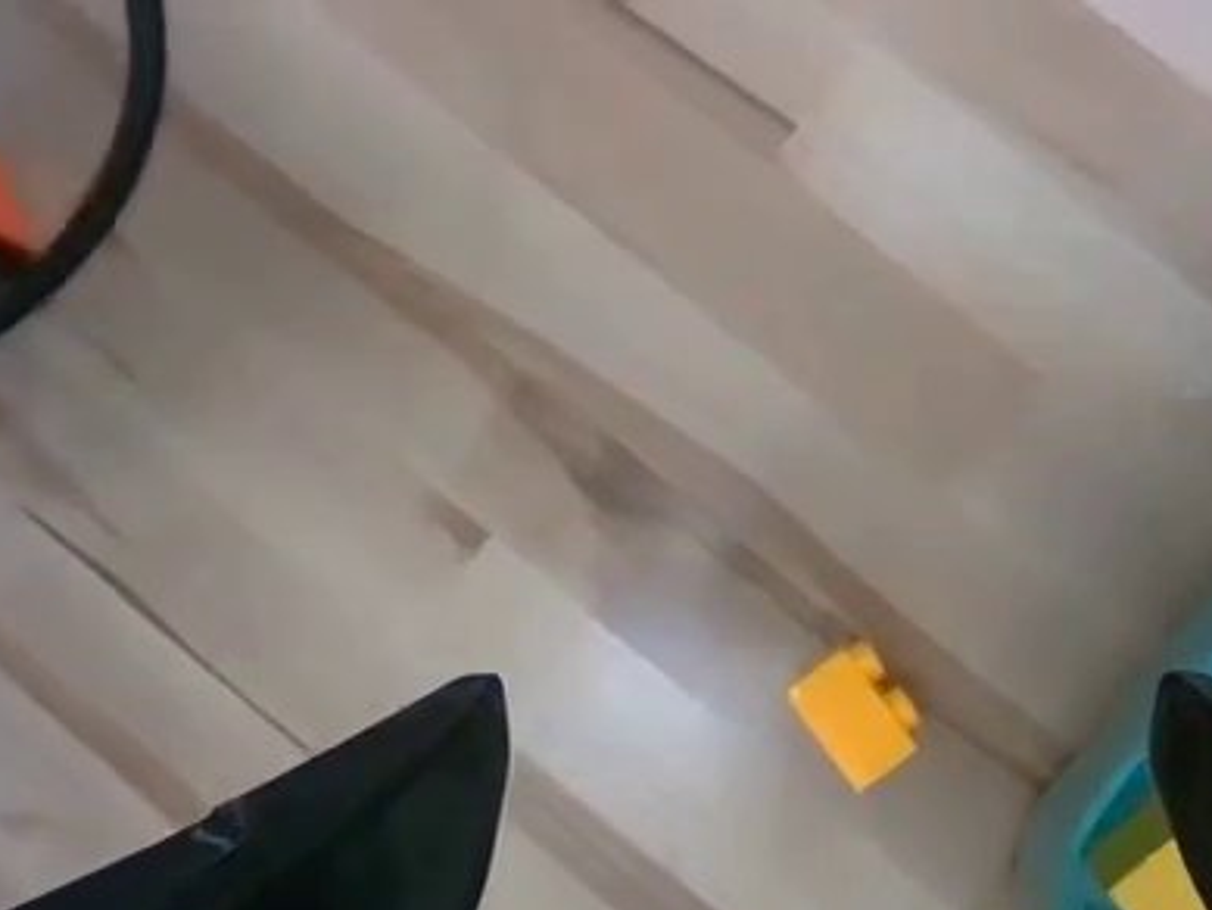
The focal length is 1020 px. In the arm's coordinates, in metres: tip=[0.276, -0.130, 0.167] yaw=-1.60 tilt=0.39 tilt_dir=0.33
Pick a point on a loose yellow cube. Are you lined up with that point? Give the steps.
Loose yellow cube: at (855, 715)
Where the gripper would land: (886, 621)
Error right in the image ≈ -0.007 m
Error up in the image ≈ -0.021 m
Image right, in the arm's axes = (cos(yaw), sin(yaw)) = (cos(-1.60), sin(-1.60)) = (-0.029, -1.000)
Image up, in the arm's axes = (-sin(yaw), cos(yaw)) = (1.000, -0.029)
Move = error right × image right + error up × image up = -0.007 × (-0.029, -1.000) + (-0.021) × (1.000, -0.029) = (-0.021, 0.008) m
New position = tip + move = (0.276, -0.130) + (-0.021, 0.008) = (0.255, -0.122) m
Length of the move = √((-0.021)² + 0.008²) = 0.022 m
Lined up (within 0.02 m)? 0.022 ≥ 0.02, so no
